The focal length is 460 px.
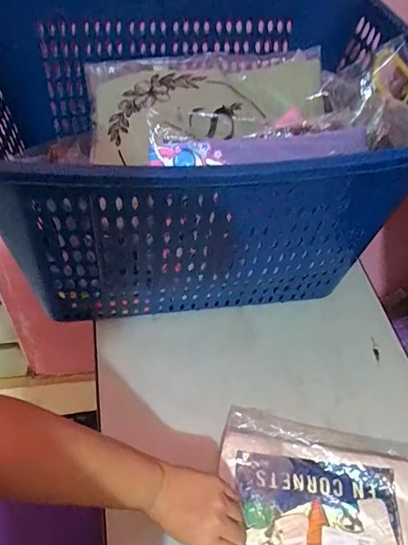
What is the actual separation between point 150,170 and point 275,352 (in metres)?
0.34

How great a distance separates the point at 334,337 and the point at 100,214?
0.40 m

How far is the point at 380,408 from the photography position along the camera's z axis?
2.033ft

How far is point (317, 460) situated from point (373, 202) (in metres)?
0.31

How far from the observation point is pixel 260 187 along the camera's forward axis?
19.35 inches

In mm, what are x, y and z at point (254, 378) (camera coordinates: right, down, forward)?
(70, 148, 628)

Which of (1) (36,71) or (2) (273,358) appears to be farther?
(1) (36,71)

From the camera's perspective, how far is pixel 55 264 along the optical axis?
1.790ft

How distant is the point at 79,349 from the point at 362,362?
2.958 ft

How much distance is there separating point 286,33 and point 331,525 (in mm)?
712

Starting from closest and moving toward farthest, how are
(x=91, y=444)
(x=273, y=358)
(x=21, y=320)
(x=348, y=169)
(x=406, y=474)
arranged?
(x=91, y=444)
(x=348, y=169)
(x=406, y=474)
(x=273, y=358)
(x=21, y=320)

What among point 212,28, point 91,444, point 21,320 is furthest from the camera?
point 21,320

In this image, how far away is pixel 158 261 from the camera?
1.847 feet

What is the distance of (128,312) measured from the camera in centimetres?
66.0

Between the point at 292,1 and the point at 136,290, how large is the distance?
1.656 feet

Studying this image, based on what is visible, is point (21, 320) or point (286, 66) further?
point (21, 320)

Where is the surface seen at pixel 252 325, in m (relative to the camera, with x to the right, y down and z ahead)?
(0.072, 0.080, 0.680)

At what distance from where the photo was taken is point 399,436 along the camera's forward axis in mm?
590

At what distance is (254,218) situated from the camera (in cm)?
53.5

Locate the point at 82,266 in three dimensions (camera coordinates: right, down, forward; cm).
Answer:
(-14.6, -0.6, 55.0)

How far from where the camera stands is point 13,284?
43.54 inches

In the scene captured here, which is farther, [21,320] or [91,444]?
[21,320]

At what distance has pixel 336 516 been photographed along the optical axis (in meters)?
0.50
